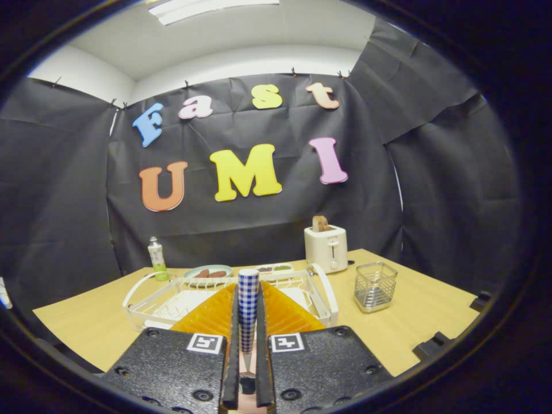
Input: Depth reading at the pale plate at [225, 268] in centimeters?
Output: 71.0 cm
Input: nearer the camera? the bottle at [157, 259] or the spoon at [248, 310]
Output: the spoon
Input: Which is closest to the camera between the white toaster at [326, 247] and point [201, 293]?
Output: point [201, 293]
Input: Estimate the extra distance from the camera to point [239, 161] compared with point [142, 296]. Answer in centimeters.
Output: 50.3 cm
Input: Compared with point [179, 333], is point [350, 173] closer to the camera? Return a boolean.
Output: false
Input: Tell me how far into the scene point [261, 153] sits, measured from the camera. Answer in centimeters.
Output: 92.7 cm
